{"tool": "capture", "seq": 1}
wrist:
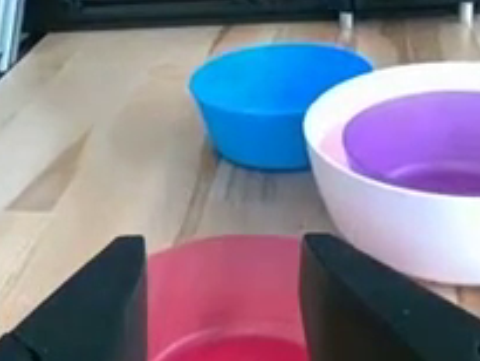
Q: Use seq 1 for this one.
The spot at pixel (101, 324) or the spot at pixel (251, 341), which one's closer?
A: the spot at pixel (101, 324)
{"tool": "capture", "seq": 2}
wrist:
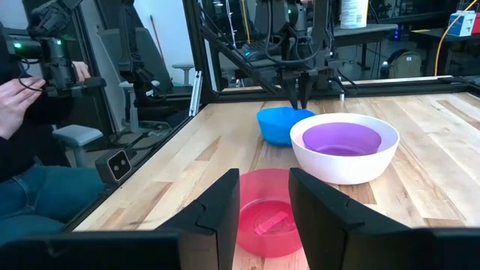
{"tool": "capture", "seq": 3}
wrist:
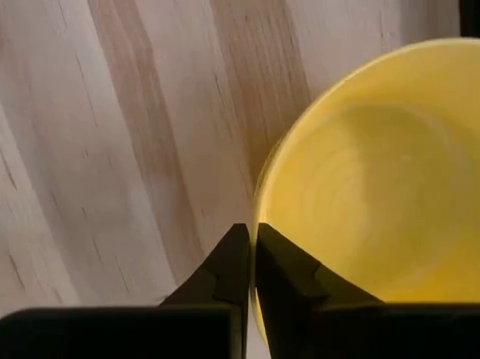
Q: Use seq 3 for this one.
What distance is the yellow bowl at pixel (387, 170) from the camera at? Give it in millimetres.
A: approx. 143mm
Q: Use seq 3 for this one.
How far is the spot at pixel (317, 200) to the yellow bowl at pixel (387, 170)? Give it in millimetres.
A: approx. 33mm
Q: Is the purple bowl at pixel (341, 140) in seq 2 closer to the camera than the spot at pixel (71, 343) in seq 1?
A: no
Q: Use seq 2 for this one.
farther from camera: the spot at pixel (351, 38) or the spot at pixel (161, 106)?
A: the spot at pixel (351, 38)
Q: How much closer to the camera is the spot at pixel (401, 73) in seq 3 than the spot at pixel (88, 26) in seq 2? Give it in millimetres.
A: 1914mm
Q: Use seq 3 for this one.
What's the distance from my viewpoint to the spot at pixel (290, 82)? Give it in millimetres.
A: approx. 142mm
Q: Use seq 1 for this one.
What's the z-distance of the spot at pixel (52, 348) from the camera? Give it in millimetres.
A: approx. 71mm
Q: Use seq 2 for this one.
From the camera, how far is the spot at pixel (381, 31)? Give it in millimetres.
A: approx. 1091mm
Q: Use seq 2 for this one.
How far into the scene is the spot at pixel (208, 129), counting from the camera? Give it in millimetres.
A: approx. 615mm
